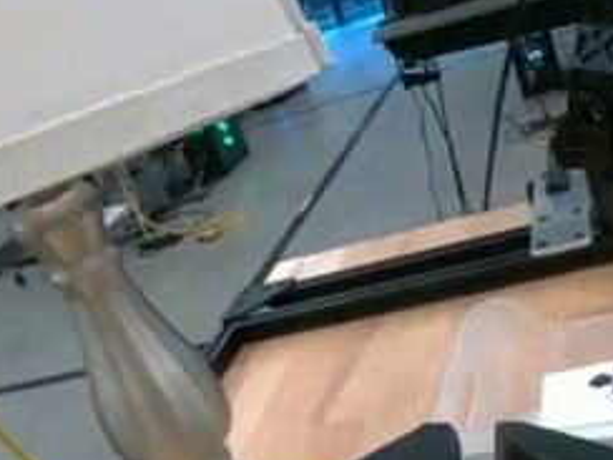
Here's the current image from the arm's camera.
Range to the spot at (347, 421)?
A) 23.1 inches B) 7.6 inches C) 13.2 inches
A) 23.1 inches

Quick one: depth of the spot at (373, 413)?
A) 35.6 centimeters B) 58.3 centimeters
B) 58.3 centimeters

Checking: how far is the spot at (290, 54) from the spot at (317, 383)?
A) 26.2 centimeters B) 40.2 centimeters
B) 40.2 centimeters

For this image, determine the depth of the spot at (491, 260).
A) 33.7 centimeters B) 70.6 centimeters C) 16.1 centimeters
B) 70.6 centimeters

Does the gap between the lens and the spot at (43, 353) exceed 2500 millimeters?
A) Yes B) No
A) Yes

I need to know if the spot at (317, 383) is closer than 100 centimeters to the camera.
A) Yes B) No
A) Yes

